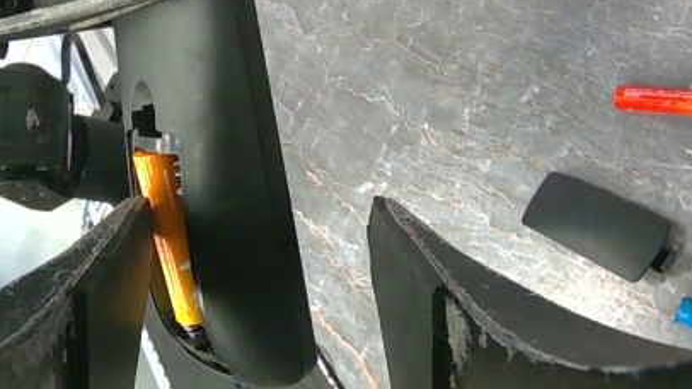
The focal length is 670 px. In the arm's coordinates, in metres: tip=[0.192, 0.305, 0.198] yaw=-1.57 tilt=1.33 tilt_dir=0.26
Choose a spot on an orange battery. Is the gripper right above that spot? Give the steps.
Orange battery: at (155, 168)
Spot straight below the gripper: (257, 212)
Error right in the picture ≈ -0.010 m
Error up in the picture ≈ 0.009 m
Picture right, in the arm's axes = (cos(yaw), sin(yaw)) = (cos(-1.57), sin(-1.57)) = (0.001, -1.000)
Picture up, in the arm's axes = (-sin(yaw), cos(yaw)) = (1.000, 0.001)
Move = error right · picture right + error up · picture up = -0.010 · (0.001, -1.000) + 0.009 · (1.000, 0.001) = (0.009, 0.010) m
New position = tip + move = (0.192, 0.305) + (0.009, 0.010) = (0.201, 0.315) m
Length of the move = √(0.009² + 0.010²) = 0.013 m
Lined up (within 0.02 m)? 0.013 < 0.02, so yes
